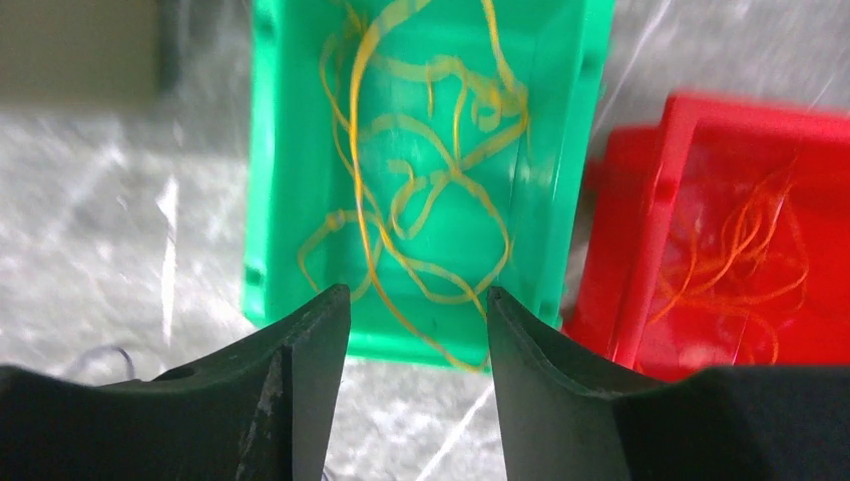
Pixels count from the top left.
[request] left or right to line up w/ the green bin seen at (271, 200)?
[reply] Left
[request] Along the gripper's pointing direction, how far is the fingertip plane from the green bin?
[reply] Around 3.1 centimetres
